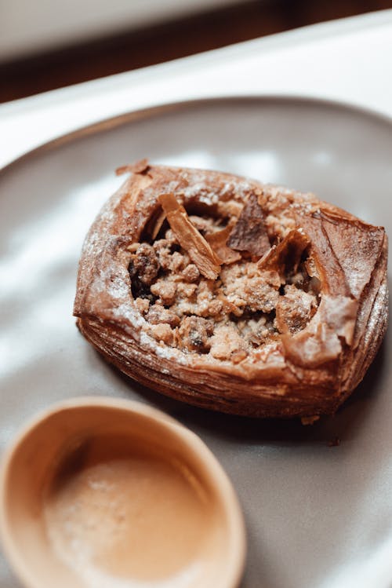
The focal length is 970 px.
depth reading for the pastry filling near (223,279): 330 mm.
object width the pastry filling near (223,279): 64 mm.
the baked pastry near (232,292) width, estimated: 103 mm.
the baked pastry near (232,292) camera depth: 326 mm.
